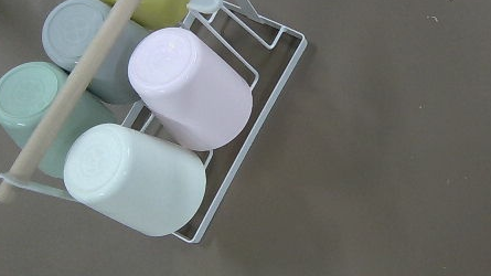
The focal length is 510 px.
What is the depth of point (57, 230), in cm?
51.4
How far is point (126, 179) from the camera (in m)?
0.340
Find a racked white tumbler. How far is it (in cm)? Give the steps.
Location: (201, 99)
Edge pixels: (141, 41), (235, 135)
Size in pixels = √((235 - 141)² + (135 - 41)²) = 133 px
Actual size ≈ 10.0 cm
Distance = focal length · actual size / size in pixels = 510 · 10.0 / 133 = 38.3 cm
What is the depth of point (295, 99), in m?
0.506
